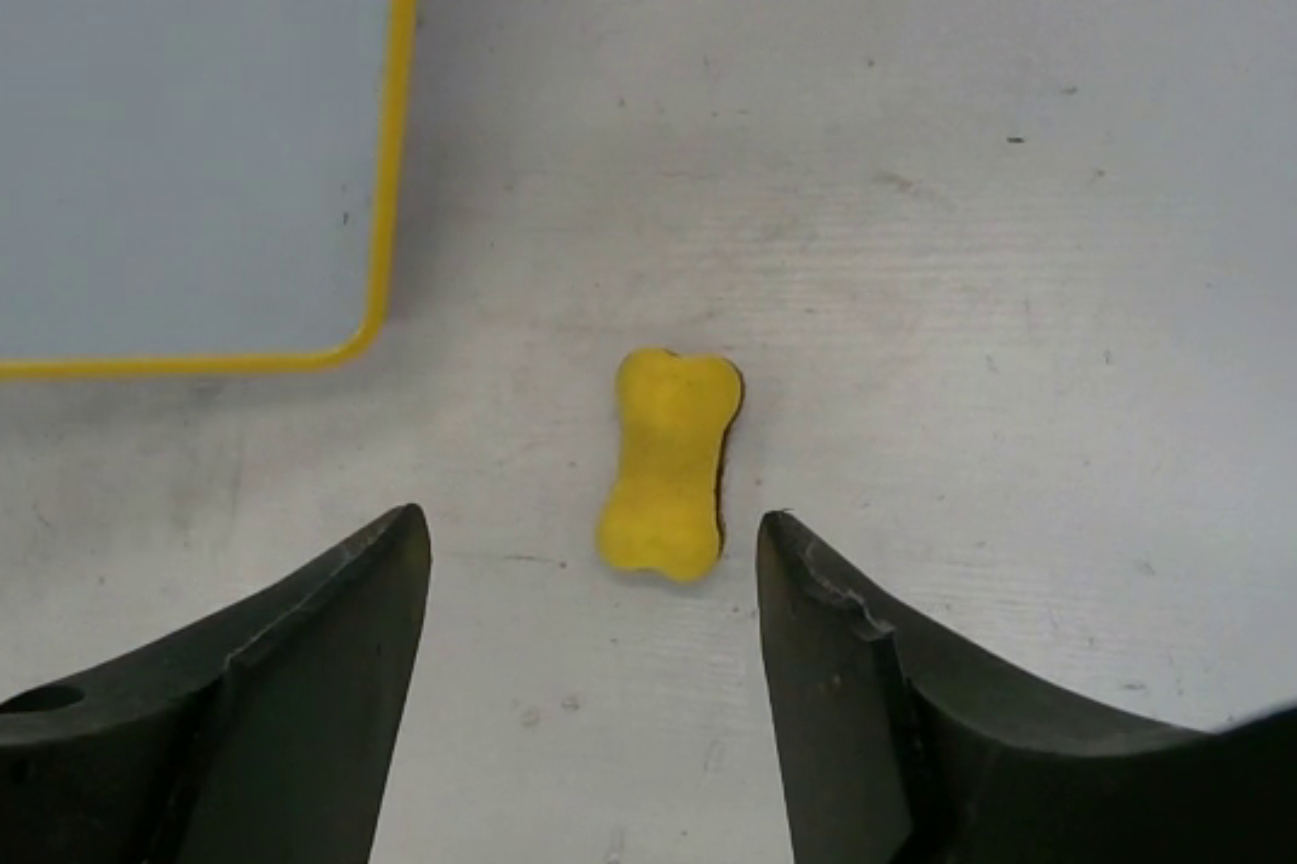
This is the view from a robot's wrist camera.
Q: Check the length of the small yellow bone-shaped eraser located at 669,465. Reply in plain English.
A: The physical length of the small yellow bone-shaped eraser located at 669,465 comes to roughly 70 millimeters.
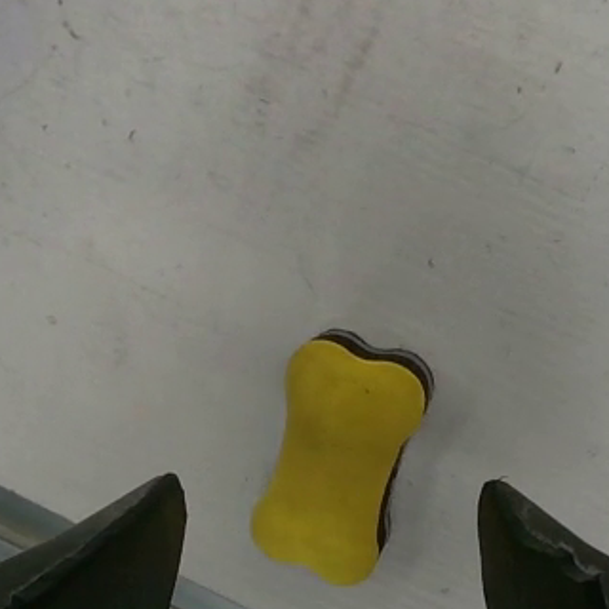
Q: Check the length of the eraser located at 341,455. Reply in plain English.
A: The physical length of the eraser located at 341,455 comes to roughly 70 millimeters.
